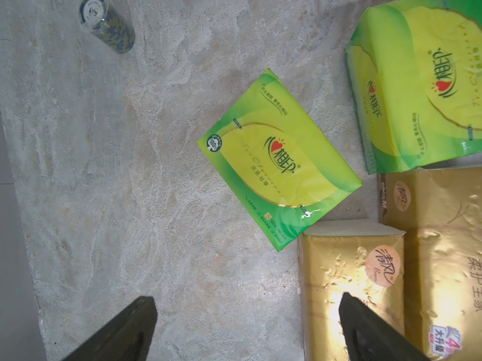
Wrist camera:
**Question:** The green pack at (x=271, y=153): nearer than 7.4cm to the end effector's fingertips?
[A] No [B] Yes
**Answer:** A

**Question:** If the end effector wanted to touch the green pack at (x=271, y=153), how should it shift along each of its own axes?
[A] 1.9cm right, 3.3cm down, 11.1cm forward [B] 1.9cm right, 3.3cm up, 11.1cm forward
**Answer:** B

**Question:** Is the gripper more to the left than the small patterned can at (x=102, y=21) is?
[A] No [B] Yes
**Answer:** A

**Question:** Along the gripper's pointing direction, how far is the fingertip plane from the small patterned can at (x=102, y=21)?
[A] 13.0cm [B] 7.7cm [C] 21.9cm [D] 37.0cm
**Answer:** C

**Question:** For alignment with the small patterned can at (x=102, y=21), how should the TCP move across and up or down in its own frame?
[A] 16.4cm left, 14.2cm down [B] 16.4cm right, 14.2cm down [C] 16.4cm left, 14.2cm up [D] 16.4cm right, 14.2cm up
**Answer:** C

